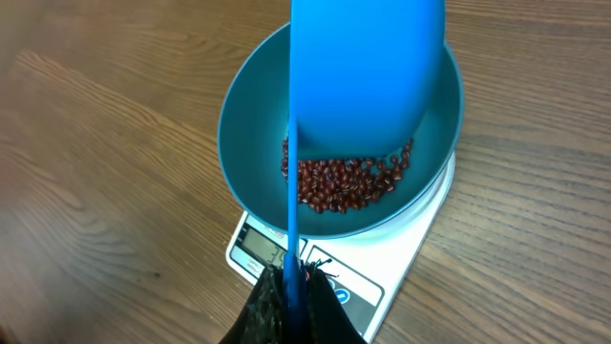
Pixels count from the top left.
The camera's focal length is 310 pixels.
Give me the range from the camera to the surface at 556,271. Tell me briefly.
Its depth is about 21.3 centimetres.
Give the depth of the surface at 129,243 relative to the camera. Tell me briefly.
37.5 centimetres from the camera.
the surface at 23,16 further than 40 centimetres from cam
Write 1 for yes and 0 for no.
1
